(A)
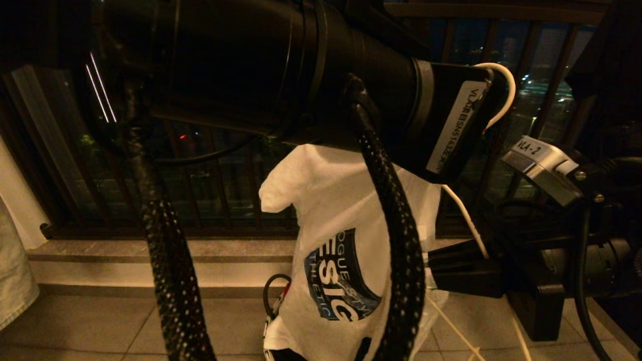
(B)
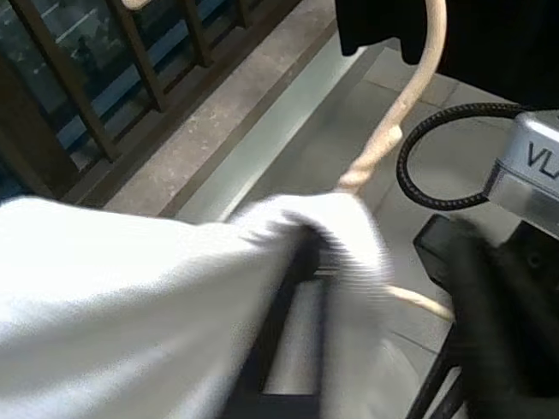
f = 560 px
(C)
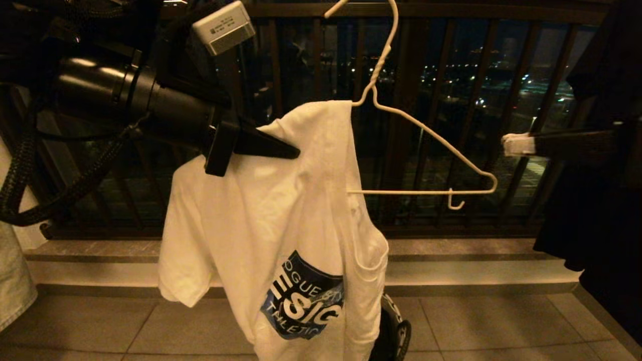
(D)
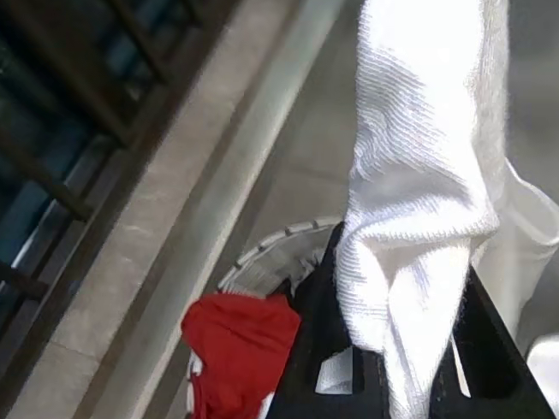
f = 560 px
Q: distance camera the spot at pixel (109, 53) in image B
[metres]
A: 0.949 metres
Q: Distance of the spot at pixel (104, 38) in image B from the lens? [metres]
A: 0.926 metres
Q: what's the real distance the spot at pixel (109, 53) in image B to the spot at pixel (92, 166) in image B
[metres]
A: 0.187 metres
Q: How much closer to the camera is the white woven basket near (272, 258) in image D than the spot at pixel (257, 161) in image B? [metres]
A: 0.447 metres
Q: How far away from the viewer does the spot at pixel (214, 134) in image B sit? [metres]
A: 1.068 metres
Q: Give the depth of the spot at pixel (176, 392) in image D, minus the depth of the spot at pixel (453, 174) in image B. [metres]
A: -0.242 metres
